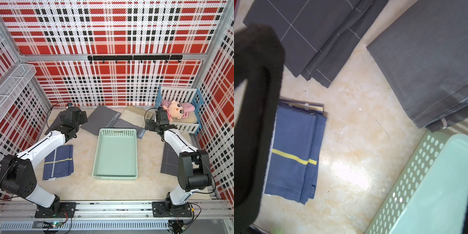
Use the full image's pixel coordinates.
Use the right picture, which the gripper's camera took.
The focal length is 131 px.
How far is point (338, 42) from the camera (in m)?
0.252
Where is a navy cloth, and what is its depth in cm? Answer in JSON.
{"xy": [293, 141], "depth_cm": 28.4}
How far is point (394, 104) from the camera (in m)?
0.269
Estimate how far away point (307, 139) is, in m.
0.277
